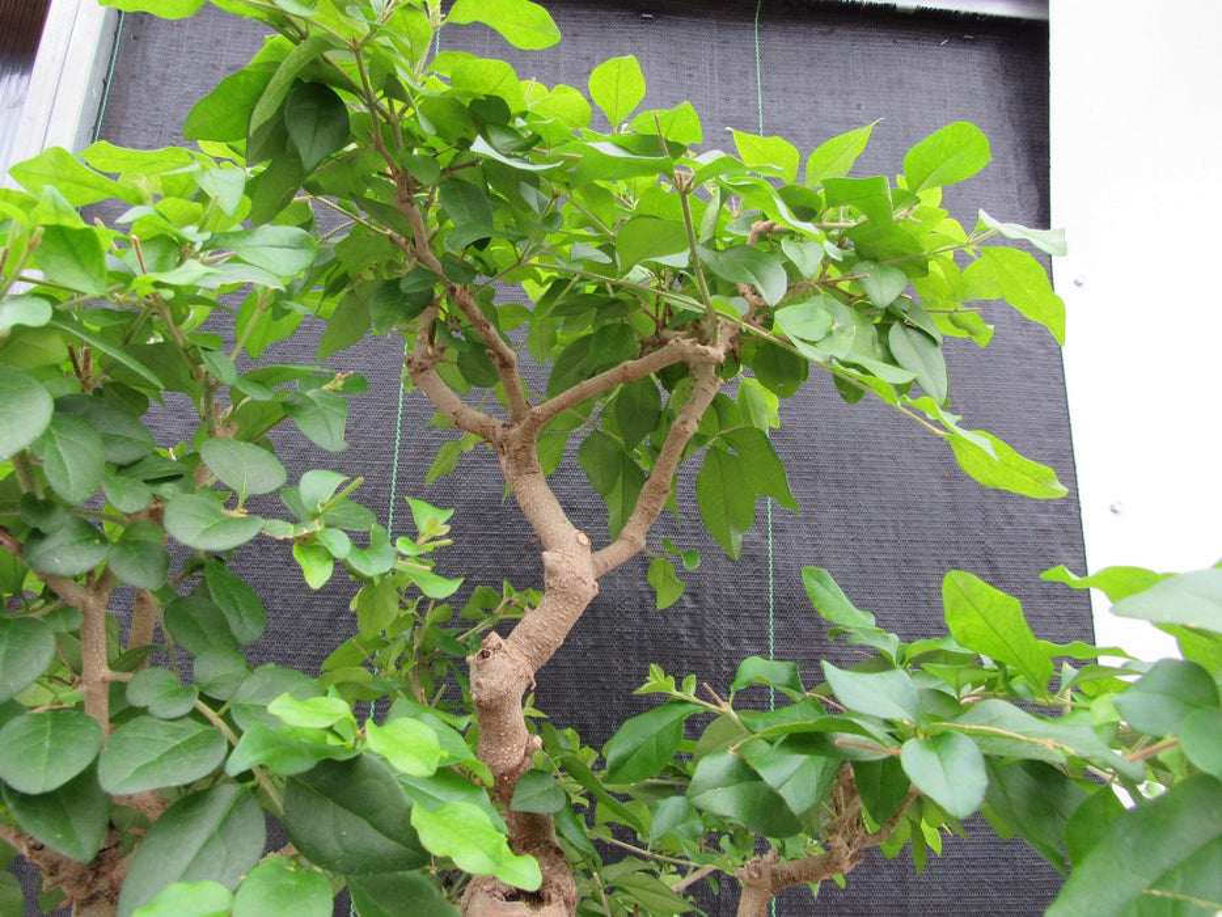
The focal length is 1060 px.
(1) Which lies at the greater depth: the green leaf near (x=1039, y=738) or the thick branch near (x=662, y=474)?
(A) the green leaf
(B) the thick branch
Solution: (B) the thick branch
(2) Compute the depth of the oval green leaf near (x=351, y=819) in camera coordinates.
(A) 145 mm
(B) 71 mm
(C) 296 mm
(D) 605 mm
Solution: (C) 296 mm
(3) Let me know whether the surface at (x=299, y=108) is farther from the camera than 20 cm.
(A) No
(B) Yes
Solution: (B) Yes
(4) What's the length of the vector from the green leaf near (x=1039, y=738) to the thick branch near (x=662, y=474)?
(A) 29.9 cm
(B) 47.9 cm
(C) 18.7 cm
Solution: (C) 18.7 cm
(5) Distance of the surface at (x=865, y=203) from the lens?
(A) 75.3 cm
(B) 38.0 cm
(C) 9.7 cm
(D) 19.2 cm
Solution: (B) 38.0 cm
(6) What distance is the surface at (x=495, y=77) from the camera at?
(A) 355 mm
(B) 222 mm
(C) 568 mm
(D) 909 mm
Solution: (A) 355 mm
